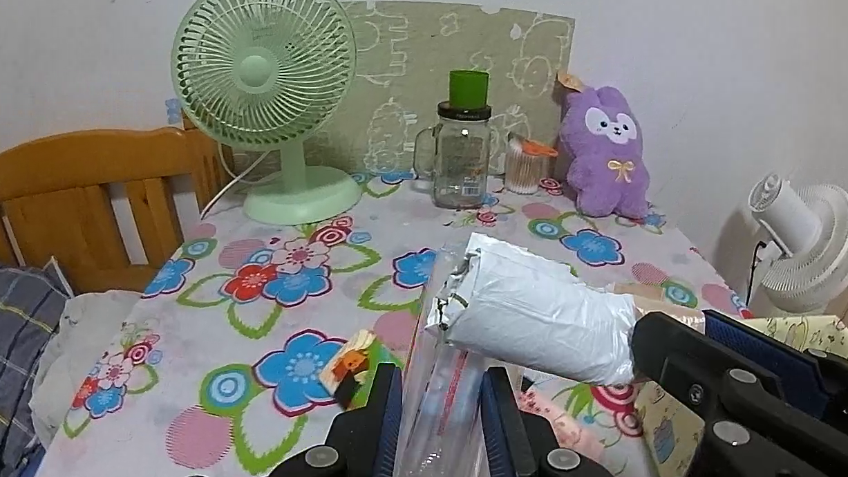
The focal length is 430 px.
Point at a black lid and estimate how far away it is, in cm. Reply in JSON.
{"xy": [446, 109], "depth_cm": 51.5}
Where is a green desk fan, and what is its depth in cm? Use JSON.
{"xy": [265, 50], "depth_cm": 36.7}
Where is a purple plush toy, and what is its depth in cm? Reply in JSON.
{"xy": [599, 131], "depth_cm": 57.1}
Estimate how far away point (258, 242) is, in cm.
48.8
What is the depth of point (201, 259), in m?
0.450
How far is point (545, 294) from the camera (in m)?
0.111
